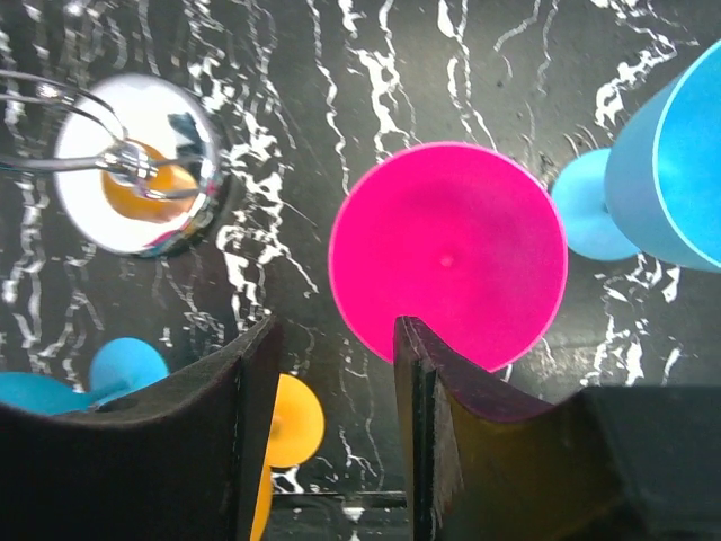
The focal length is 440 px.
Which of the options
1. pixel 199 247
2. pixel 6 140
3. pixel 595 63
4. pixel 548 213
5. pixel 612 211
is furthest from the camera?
pixel 6 140

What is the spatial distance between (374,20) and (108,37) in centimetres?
22.1

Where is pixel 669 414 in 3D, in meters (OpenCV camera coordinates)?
(0.024, 0.011, 0.033)

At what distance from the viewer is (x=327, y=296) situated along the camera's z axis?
0.333 m

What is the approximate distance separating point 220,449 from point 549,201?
13.1cm

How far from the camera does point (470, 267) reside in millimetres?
210

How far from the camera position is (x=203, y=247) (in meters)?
0.351

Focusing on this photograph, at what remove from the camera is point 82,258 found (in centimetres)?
37.2

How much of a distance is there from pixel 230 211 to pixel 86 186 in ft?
0.381

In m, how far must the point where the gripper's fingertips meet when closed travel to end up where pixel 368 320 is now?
0.030

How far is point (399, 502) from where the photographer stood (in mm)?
330

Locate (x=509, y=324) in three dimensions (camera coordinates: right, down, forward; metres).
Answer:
(0.057, 0.019, 0.171)

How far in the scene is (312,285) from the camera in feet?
1.099

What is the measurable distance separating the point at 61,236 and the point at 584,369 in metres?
0.427

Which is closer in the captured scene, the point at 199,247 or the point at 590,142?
the point at 590,142

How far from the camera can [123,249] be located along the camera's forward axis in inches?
13.52

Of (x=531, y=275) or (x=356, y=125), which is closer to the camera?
(x=531, y=275)

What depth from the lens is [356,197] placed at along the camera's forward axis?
0.164 meters

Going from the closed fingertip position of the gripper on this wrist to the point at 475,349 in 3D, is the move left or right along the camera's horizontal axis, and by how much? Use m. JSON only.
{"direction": "right", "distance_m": 0.053}

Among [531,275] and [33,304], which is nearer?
[531,275]

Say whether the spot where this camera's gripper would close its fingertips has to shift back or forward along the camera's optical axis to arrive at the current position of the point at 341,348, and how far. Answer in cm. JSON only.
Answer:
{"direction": "forward", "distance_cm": 18.3}

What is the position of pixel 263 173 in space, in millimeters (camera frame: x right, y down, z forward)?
(-75, -78, 339)

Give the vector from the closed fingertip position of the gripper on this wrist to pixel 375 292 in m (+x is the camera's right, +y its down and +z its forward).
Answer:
(0.014, -0.009, 0.046)

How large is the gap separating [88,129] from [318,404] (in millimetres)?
277

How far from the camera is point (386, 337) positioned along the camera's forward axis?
17.9cm

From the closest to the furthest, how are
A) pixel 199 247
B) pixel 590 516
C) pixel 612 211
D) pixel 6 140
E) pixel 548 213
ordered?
pixel 590 516 < pixel 548 213 < pixel 612 211 < pixel 199 247 < pixel 6 140

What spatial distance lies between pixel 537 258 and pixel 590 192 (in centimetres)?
15.6
